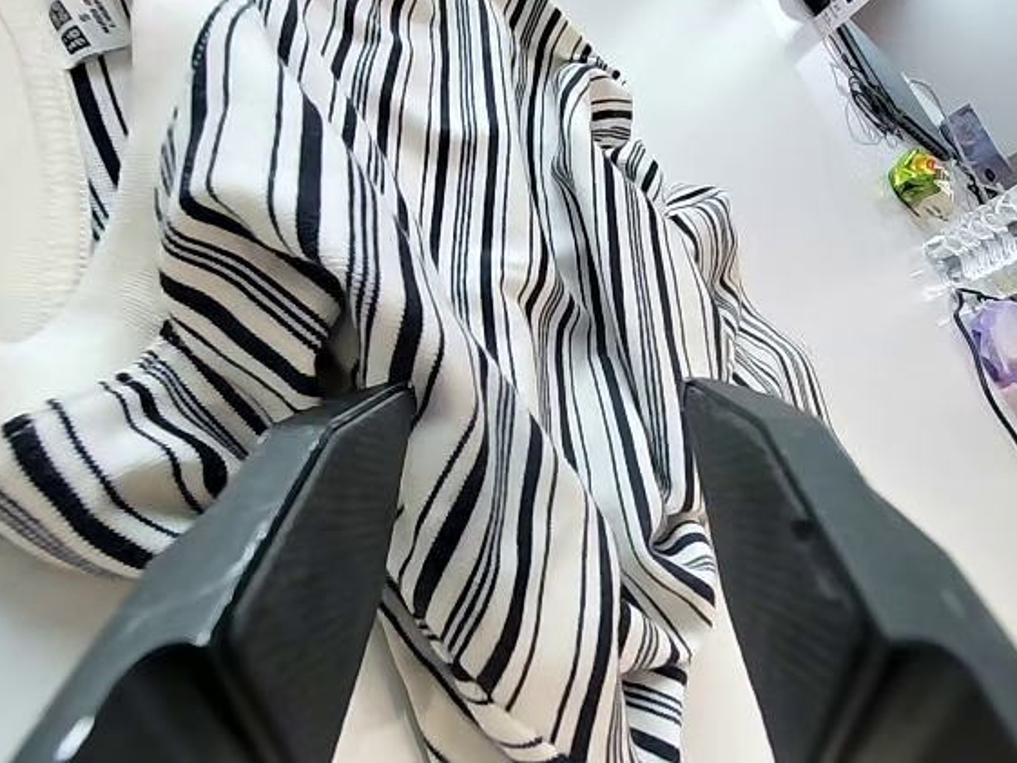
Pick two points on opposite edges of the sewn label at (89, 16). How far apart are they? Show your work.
True size ≈ 1.5 cm
Edge pixels: (55, 30), (116, 7)
Size in the image = √((116 − 55)² + (30 − 7)²) = 65 px
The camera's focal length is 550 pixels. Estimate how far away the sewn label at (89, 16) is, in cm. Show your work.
Depth = focal length × true size / size in the image = 550 × 1.5 / 65 = 12.7 cm
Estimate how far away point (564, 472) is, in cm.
12.6
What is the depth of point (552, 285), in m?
0.185
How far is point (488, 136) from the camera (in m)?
0.196
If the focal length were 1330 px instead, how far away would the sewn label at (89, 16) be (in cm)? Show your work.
Depth = focal length × true size / size in the image = 1330 × 1.5 / 65 = 30.7 cm
